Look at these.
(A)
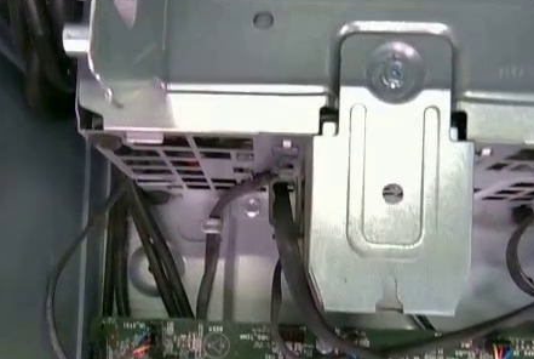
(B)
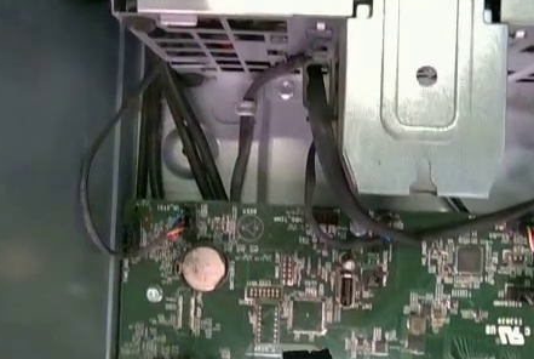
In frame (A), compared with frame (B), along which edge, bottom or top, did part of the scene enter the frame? top
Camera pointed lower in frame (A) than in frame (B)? no
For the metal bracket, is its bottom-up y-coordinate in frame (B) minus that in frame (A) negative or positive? positive
